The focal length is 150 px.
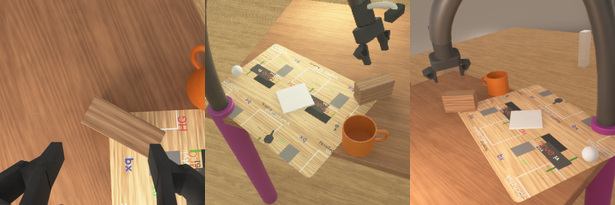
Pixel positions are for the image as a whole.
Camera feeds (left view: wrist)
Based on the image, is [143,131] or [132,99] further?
[132,99]

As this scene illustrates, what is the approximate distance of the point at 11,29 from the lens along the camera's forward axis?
1.024 feet

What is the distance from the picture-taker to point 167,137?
27.5cm

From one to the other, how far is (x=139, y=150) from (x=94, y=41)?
0.731 ft

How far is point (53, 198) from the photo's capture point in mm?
277

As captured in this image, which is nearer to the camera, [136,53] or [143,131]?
[143,131]

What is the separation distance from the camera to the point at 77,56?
0.983 feet

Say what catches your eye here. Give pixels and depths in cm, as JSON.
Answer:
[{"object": "block", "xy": [122, 126], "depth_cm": 21.3}]

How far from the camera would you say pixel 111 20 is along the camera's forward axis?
30.4 cm

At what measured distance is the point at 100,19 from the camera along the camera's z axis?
30.5 centimetres

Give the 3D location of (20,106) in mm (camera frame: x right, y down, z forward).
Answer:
(-155, 9, 296)

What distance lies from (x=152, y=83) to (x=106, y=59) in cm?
10.2

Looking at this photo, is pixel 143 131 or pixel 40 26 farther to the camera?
pixel 40 26

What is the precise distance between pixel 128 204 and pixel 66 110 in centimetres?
20.9

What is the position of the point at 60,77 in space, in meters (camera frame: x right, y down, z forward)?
(-0.082, -0.050, 0.298)

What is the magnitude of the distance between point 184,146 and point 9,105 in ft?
1.13

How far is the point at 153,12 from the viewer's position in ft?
0.99

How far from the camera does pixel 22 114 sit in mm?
294
